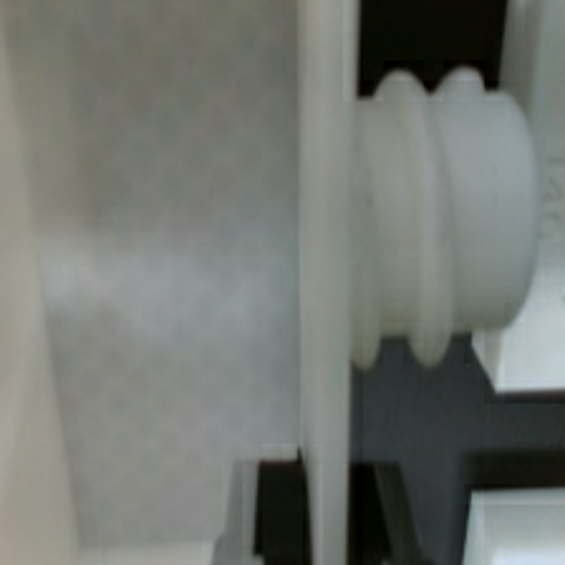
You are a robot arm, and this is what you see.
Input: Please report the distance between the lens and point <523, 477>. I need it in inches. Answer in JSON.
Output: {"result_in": 4}
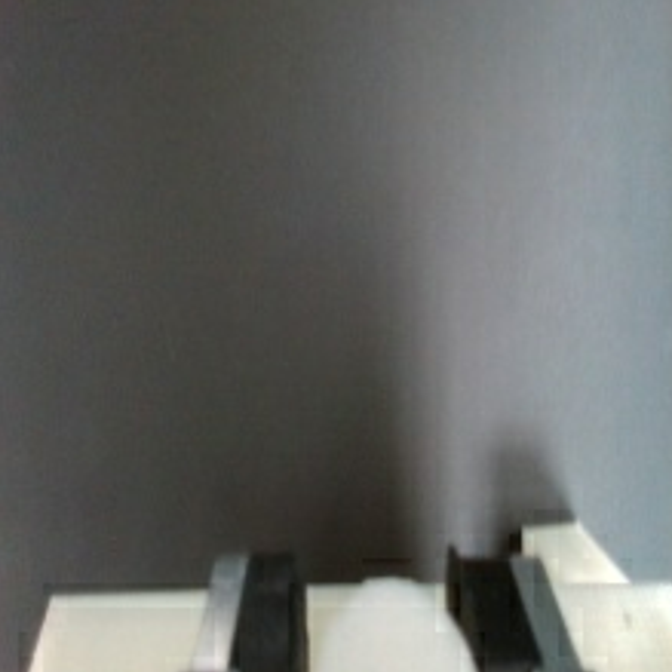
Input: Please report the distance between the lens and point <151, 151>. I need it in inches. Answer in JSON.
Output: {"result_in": 6}
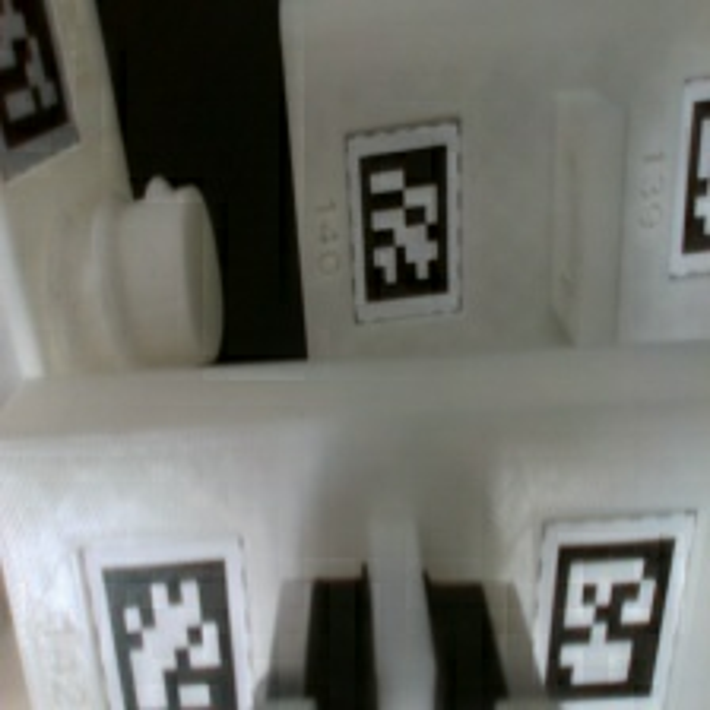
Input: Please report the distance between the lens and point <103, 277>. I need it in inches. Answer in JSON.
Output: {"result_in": 4}
